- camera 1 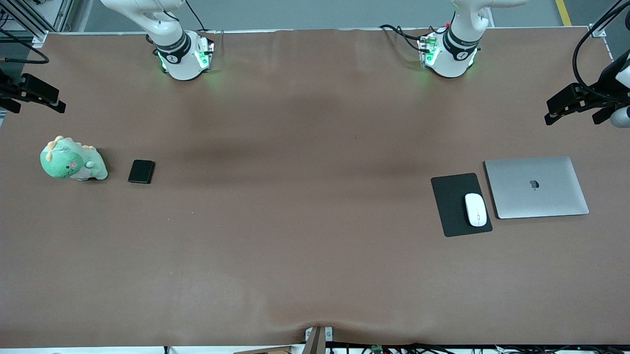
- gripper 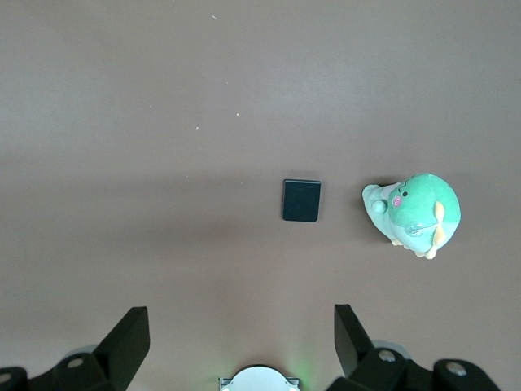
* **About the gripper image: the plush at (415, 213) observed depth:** 46.7 cm
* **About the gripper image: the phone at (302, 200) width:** 7.3 cm
